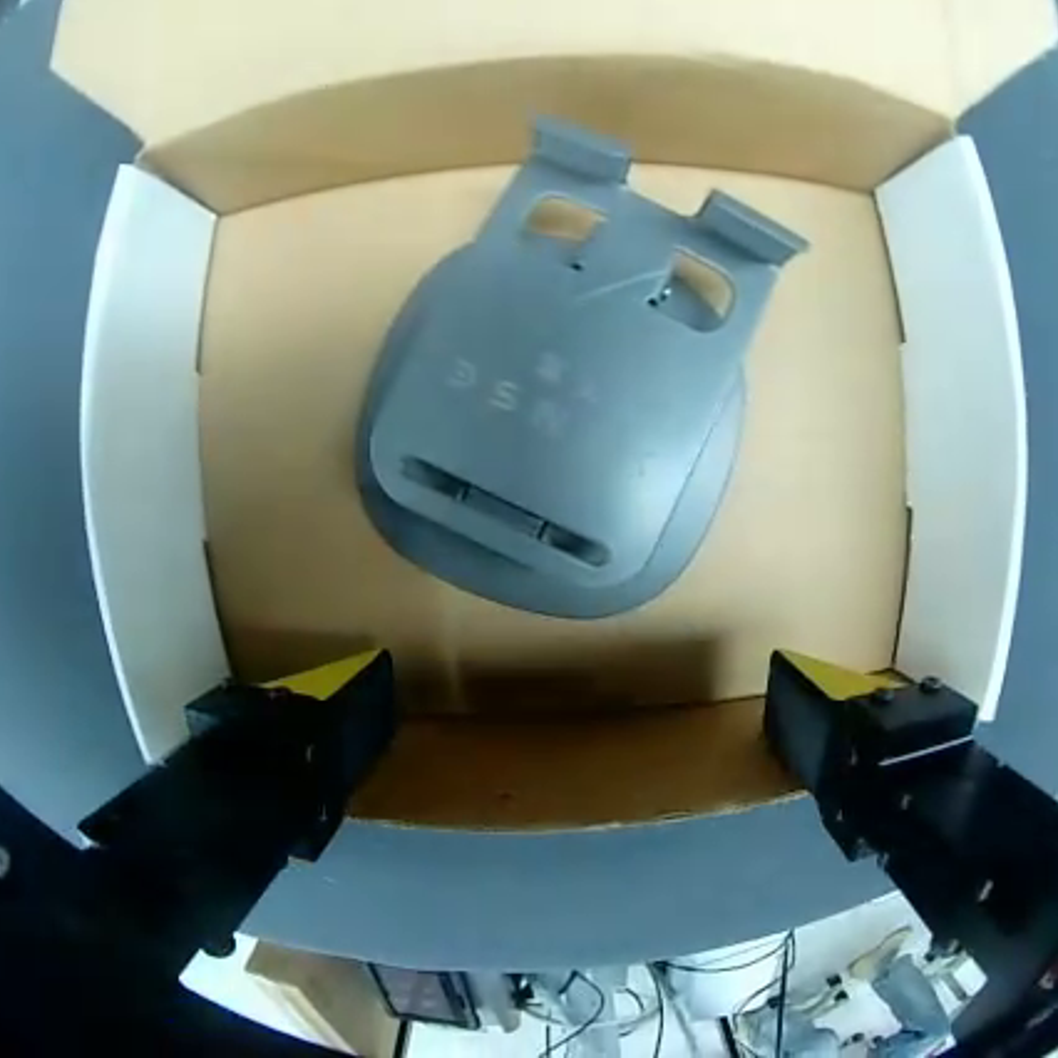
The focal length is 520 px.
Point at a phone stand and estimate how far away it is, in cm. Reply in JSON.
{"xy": [552, 450], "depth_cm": 9.8}
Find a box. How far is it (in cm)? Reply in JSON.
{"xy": [162, 463], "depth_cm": 9.7}
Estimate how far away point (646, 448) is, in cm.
9.9
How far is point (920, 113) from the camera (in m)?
0.08
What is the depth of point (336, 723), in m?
0.07
